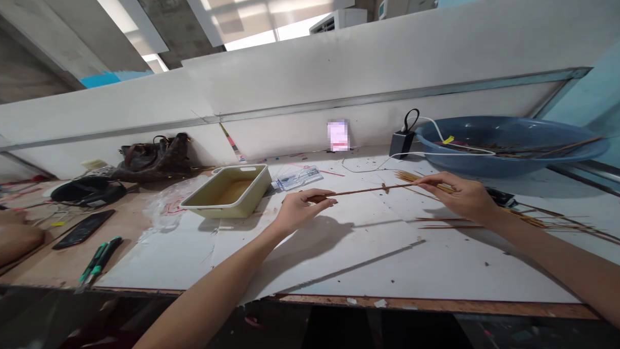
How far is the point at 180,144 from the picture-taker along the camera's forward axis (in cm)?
74.8

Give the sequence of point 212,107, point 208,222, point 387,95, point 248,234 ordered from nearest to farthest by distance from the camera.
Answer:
point 248,234
point 208,222
point 387,95
point 212,107

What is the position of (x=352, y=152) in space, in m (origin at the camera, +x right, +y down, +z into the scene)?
(0.200, -0.136, 0.742)

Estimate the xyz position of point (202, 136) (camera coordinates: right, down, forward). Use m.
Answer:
(-0.520, -0.241, 0.757)

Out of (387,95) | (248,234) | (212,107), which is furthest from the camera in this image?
(212,107)

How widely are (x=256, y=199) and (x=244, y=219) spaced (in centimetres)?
8.2

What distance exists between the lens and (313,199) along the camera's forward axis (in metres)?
0.349

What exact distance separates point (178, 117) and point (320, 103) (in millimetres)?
602

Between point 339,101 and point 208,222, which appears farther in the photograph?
point 339,101

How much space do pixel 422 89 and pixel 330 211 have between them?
61.7cm

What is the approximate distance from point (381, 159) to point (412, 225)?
38.1 cm

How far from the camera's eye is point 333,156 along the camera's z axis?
738 mm

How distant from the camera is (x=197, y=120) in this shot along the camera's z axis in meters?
0.667

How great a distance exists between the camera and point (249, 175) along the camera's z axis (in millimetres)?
647

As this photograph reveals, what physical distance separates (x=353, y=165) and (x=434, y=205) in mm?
320

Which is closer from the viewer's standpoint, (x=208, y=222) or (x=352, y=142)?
(x=208, y=222)

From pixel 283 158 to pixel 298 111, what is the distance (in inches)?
11.71

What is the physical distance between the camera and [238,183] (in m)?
0.642

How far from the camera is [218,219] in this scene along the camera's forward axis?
1.592 feet

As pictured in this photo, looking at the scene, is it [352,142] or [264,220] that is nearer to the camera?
[264,220]

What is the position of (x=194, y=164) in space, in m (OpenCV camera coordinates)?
(-0.689, -0.076, 0.936)

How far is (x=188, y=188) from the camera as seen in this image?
55.0cm

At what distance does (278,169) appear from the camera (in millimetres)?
712
